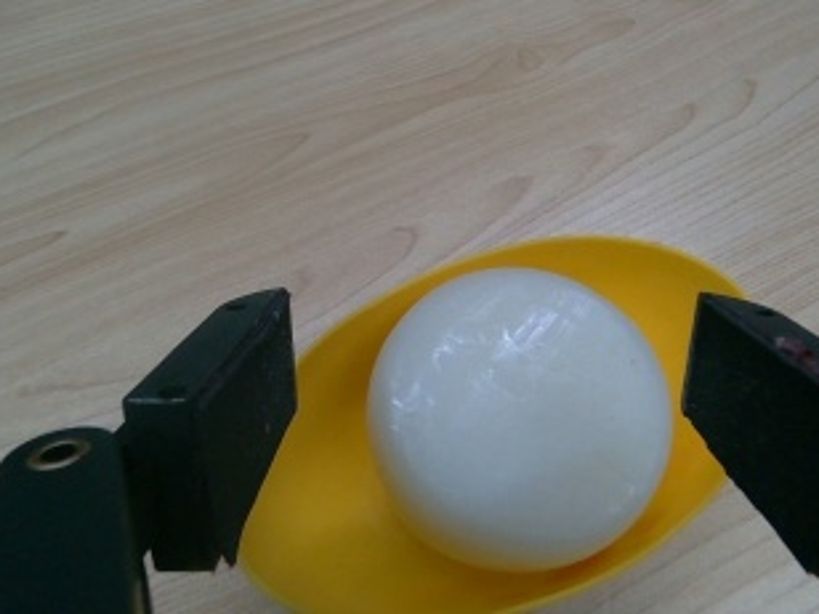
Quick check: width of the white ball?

6.1 centimetres

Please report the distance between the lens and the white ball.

11.5 centimetres

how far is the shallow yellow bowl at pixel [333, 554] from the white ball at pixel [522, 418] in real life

5.3 centimetres

